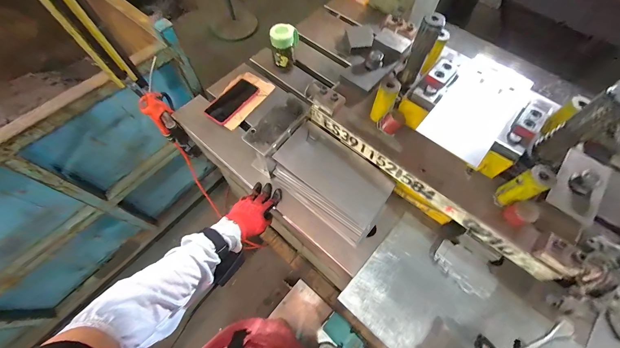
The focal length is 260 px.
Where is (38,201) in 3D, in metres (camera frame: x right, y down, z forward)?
(-0.935, 0.095, 0.902)

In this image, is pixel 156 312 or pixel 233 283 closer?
pixel 156 312

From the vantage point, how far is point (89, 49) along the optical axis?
58.5 centimetres

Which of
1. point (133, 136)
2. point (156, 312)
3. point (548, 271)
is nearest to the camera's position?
point (156, 312)

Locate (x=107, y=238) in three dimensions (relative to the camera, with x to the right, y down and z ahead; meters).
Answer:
(-0.959, 0.305, 1.239)

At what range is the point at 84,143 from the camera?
35.85 inches

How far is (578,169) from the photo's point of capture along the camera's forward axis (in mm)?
508

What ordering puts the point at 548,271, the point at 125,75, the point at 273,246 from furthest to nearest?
the point at 273,246
the point at 125,75
the point at 548,271

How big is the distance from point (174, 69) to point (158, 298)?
92.3 cm

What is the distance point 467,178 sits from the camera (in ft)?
1.78

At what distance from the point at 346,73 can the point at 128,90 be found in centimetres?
74.6

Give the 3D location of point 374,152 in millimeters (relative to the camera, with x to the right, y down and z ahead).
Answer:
(141, -48, 576)

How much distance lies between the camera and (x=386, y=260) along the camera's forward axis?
0.59 m

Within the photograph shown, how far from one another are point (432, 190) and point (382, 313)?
0.28 meters

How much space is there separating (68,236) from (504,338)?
4.816 feet

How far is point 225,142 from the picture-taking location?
87.5 cm

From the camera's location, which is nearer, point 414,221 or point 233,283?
point 414,221

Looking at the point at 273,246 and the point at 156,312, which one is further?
the point at 273,246

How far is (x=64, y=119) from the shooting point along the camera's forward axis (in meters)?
0.80

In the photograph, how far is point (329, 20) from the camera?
0.94 meters

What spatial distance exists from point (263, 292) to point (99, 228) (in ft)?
2.67

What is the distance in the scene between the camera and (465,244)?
1.889 ft

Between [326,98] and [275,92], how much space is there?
0.922 ft
